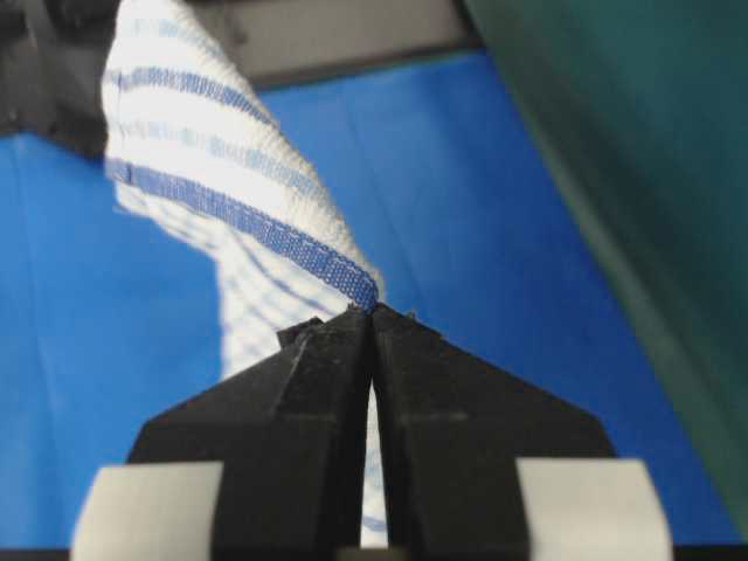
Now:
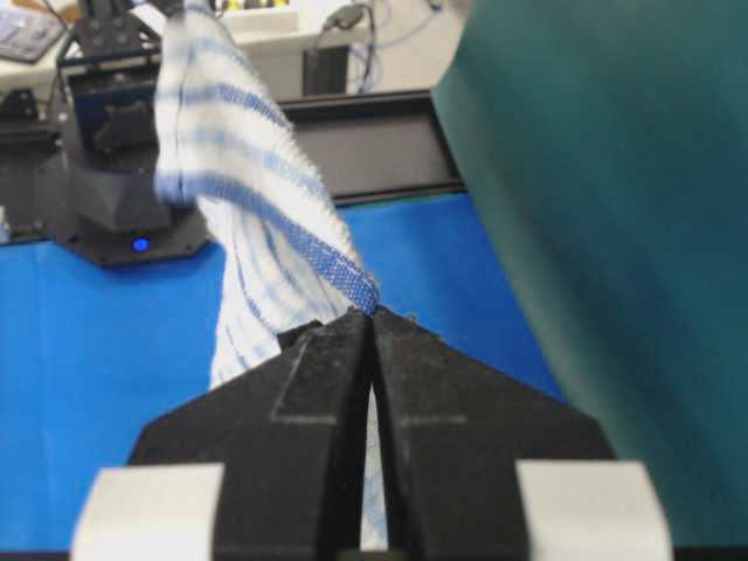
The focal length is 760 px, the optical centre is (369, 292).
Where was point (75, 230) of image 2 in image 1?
[53, 120]
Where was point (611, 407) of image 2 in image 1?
[659, 278]
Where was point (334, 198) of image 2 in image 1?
[338, 67]
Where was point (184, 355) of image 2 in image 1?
[184, 250]
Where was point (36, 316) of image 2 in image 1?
[20, 216]
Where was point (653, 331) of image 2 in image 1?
[708, 189]
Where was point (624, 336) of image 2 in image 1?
[673, 197]
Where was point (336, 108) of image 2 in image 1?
out of view
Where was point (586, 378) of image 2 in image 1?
[628, 248]
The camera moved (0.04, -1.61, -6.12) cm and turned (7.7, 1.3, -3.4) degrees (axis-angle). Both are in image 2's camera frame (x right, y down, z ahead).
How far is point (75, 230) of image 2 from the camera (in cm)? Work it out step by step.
Same point in image 1: (53, 120)
Lens distortion: small
Without the rotation = (53, 120) rotated by (-7.7, -1.3, 3.4) degrees = (48, 205)
Parallax in x = 48 - 75 = -27 px
Pixels from centre = 48 - 369 = -321 px
Depth = (focal length * move right - pixels from centre * move ahead) / parallax = (760 * 0.04 - (-321) * (-6.12)) / (-27) = (30.4 - 1964.52) / (-27) = -1934.12 / (-27) = 71.6 cm
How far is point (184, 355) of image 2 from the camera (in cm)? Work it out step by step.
Same point in image 1: (184, 250)
Lens distortion: small
Without the rotation = (184, 250) rotated by (-7.7, -1.3, 3.4) degrees = (165, 341)
Parallax in x = 165 - 184 = -19 px
Pixels from centre = 165 - 369 = -204 px
Depth = (focal length * move right - pixels from centre * move ahead) / parallax = (760 * 0.04 - (-204) * (-6.12)) / (-19) = (30.4 - 1248.48) / (-19) = -1218.08 / (-19) = 64.1 cm
